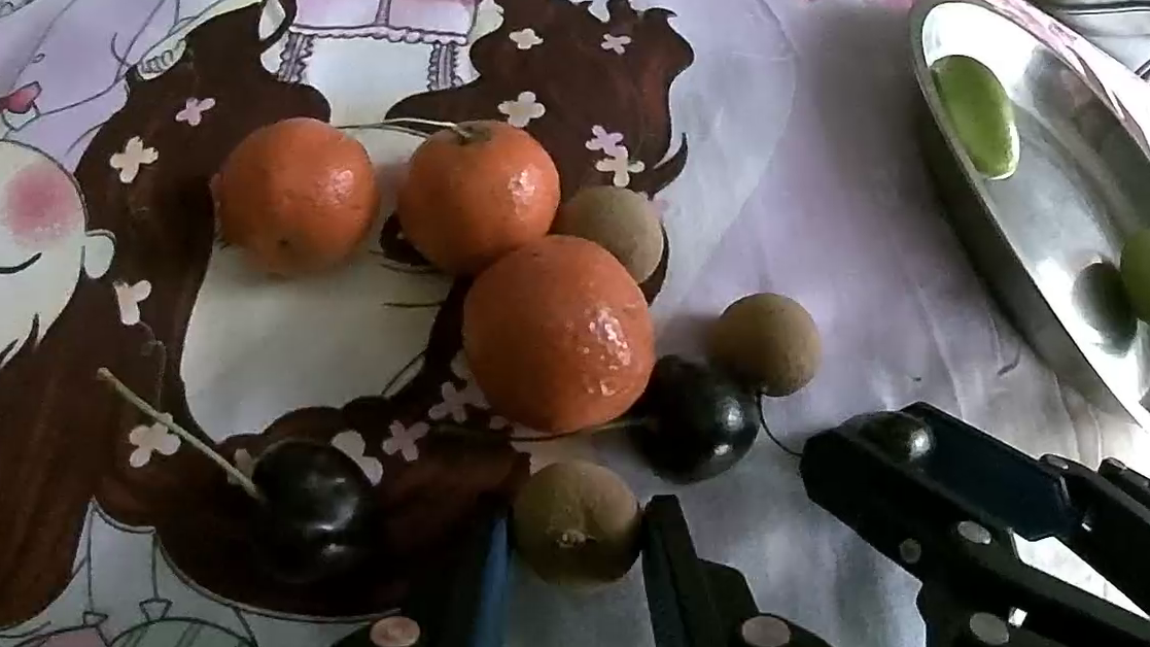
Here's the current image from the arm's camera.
**Question:** how wide the brown longan is?
**Answer:** approx. 1.0 inches

**Question:** i need the depth for the brown longan
**Answer:** approx. 4.5 inches

